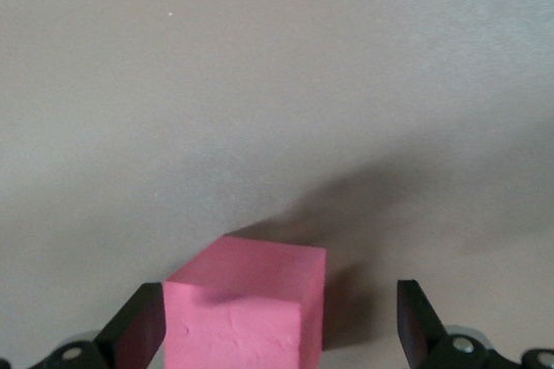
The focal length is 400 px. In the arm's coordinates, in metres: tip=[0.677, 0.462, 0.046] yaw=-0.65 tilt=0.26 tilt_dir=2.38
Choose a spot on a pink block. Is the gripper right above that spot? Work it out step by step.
Pink block: pixel (245, 302)
Where the gripper would land: (282, 286)
Error right in the picture ≈ -0.011 m
Error up in the picture ≈ -0.002 m
Picture right, in the arm's axes = (cos(yaw), sin(yaw)) = (cos(-0.65), sin(-0.65)) = (0.796, -0.605)
Picture up, in the arm's axes = (-sin(yaw), cos(yaw)) = (0.605, 0.796)
Move = error right · picture right + error up · picture up = -0.011 · (0.796, -0.605) + (-0.002) · (0.605, 0.796) = (-0.010, 0.005) m
Target = tip + move = (0.677, 0.462) + (-0.010, 0.005) = (0.667, 0.467) m
Length of the move = √((-0.010)² + 0.005²) = 0.011 m
Lined up (within 0.02 m)? 0.011 < 0.02, so yes
